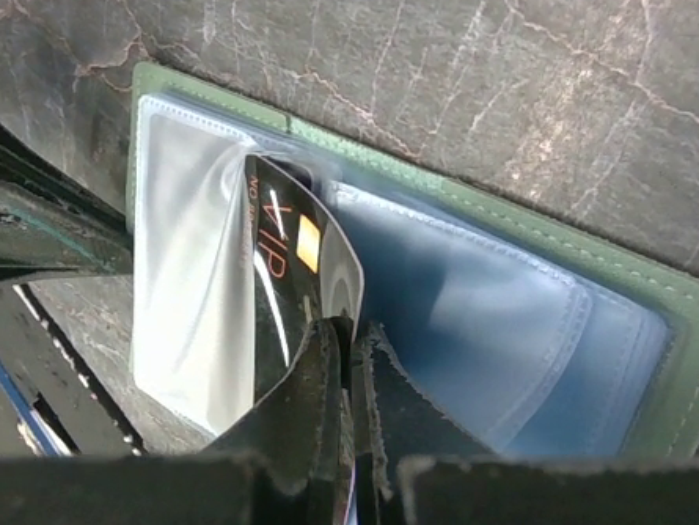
Q1. Estimate how far the point at <520, 492> lies from the point at <668, 173> in the physical scene. In millimeters, please. A rough figure will do. Spell it out.
A1. Eighty-six millimetres.

Q2. Which sits in front relative to the camera, the point at <668, 173> or the point at <470, 494>?
A2. The point at <470, 494>.

Q3. What's the 3D distance the point at <495, 260> to the point at <470, 494>, in millimeters? A rough figure will do. Spell it out.
A3. Ninety-five millimetres.

Q4. What's the camera depth reading for the point at <495, 260>, in millimeters? A rough figure will do. Spell it out.
A4. One hundred twenty-five millimetres.

Q5. Next, the distance between the point at <18, 497> and the point at <280, 326>. In millimeters, please. A rough figure will do. Spell it out.
A5. One hundred thirty millimetres.

Q6. Determine whether the point at <93, 409> or the point at <18, 497> is closer to the camera.
A6. The point at <18, 497>.

